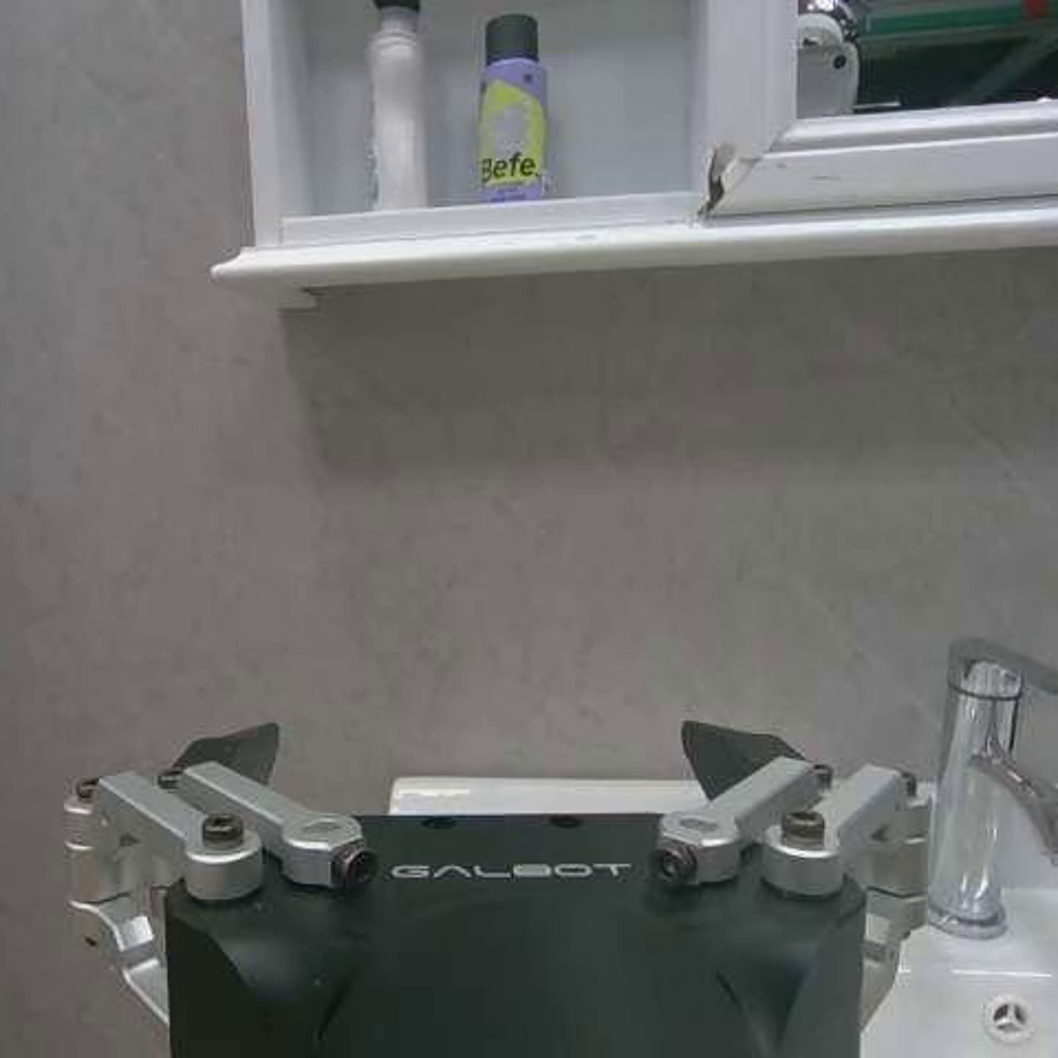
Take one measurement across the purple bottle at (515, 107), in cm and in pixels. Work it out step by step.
Physical size ≈ 4.0 cm
Edges: (481, 109), (545, 106)
Apparent size = sqrt((545 - 481)^2 + (109 - 106)^2) = 64 px
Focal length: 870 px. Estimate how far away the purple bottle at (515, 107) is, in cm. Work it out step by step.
Distance = focal length * physical size / apparent size = 870 * 4.0 / 64 = 54.4 cm
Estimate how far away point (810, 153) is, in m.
0.484
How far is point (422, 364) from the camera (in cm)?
64.4
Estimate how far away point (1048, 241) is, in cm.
47.9
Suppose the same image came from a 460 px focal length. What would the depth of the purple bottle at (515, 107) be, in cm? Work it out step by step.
Distance = focal length * physical size / apparent size = 460 * 4.0 / 64 = 28.8 cm
